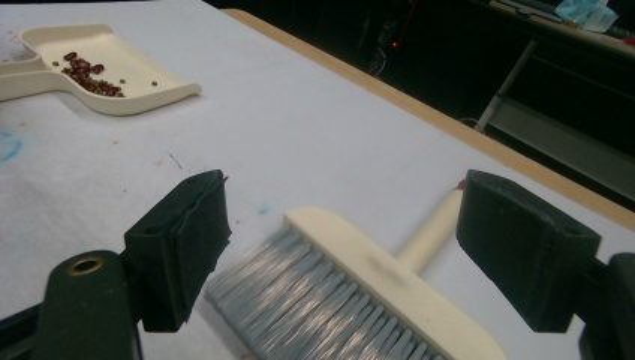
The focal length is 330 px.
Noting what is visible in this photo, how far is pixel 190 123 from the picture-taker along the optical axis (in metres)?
0.308

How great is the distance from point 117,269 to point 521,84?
165.9 cm

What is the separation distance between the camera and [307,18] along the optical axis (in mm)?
1398

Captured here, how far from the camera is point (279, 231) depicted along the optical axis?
0.210 meters

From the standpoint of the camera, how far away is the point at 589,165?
135.0 cm

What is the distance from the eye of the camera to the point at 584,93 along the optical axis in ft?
4.131

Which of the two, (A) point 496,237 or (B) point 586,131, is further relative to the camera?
(B) point 586,131

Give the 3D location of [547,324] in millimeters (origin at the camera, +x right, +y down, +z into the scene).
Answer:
(50, 31, 70)

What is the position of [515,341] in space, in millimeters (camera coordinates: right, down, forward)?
(131, 105, 211)

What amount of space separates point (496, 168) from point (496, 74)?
4.363ft

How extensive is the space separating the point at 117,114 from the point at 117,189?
9.6 centimetres

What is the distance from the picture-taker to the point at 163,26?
468 mm

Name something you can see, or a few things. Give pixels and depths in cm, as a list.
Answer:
- dustpan [96, 71]: 33.3 cm
- cream brush [375, 293]: 18.8 cm

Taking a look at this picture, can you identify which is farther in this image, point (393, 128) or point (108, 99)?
point (393, 128)

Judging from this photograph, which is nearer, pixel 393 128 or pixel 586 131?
pixel 393 128

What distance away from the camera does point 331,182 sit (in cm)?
28.8

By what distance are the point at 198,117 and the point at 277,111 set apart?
0.279 ft

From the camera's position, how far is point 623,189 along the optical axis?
131.1cm
